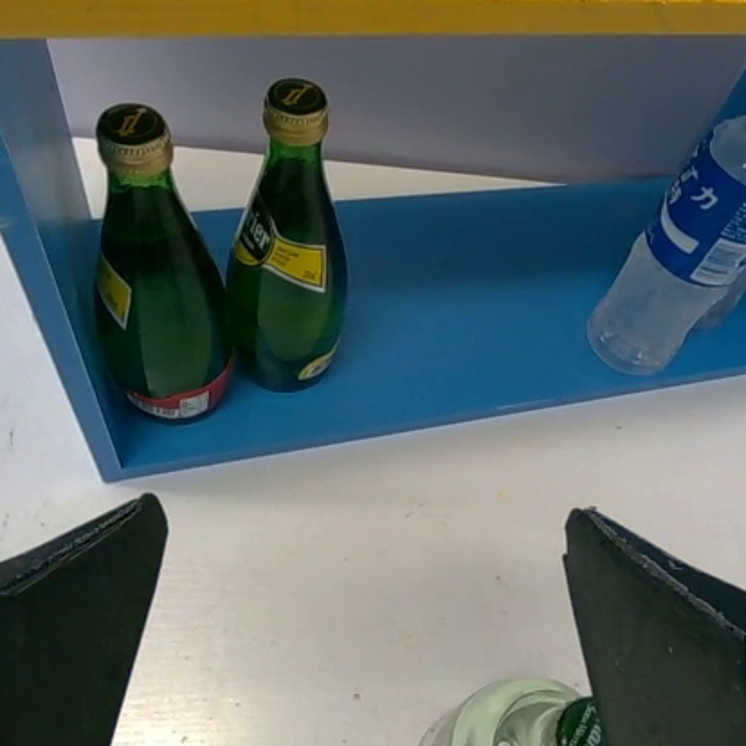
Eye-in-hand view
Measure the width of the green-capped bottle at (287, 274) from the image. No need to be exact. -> Probably around 5cm.
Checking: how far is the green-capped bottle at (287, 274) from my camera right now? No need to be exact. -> Depth: 36cm.
